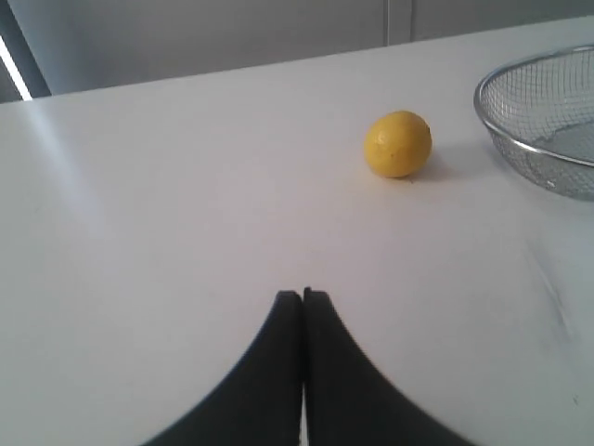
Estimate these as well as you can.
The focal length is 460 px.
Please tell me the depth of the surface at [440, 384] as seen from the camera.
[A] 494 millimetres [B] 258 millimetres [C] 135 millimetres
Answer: B
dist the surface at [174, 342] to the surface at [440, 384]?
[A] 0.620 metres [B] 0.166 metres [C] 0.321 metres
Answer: B
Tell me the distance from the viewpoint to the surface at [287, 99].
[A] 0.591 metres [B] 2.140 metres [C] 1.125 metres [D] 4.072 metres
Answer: A
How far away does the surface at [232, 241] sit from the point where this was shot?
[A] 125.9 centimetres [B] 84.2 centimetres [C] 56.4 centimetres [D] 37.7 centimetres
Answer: D
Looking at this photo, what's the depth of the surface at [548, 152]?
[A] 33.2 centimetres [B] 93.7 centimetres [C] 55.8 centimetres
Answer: A
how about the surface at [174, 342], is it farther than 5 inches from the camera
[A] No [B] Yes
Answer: B
